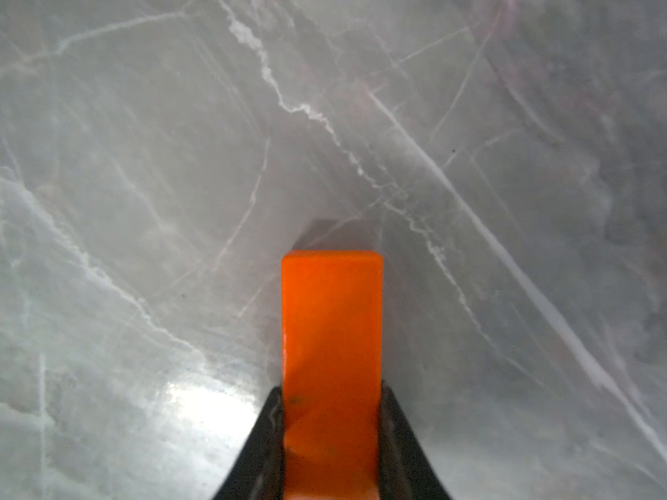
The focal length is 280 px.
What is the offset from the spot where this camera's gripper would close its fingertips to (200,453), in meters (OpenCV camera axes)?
(-0.043, 0.018, 0.002)

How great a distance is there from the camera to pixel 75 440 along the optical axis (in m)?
0.10

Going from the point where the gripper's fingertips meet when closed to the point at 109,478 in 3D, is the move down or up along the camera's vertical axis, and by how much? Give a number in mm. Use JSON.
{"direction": "down", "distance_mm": 27}

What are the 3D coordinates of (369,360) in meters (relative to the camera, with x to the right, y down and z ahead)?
(0.010, 0.028, 0.079)

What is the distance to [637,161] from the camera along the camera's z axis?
9.7 cm

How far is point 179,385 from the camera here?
96 millimetres

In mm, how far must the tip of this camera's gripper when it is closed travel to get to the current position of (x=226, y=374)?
34

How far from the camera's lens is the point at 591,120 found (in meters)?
0.10

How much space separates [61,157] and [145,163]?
0.091 feet

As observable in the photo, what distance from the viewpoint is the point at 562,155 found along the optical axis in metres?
0.10

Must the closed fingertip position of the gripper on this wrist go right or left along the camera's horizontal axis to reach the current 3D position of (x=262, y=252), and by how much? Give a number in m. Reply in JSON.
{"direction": "left", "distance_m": 0.020}

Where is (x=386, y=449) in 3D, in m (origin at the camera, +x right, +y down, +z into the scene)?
(0.014, 0.048, 0.075)

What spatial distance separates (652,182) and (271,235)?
0.13 meters

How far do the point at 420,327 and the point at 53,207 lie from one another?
0.13 meters

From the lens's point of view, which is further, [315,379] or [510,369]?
[510,369]

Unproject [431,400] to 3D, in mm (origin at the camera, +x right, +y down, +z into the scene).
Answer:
(34, 49, 101)

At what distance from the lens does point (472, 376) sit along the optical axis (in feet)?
0.33

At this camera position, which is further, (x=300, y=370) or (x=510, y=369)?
(x=510, y=369)

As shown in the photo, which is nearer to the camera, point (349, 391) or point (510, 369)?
point (349, 391)

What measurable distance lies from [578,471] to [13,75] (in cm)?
22.9

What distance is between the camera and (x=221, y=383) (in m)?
0.10

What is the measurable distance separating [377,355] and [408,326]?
0.077ft

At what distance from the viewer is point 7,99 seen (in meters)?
0.09

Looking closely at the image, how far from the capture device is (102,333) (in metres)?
0.09

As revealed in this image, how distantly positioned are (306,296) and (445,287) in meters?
0.05
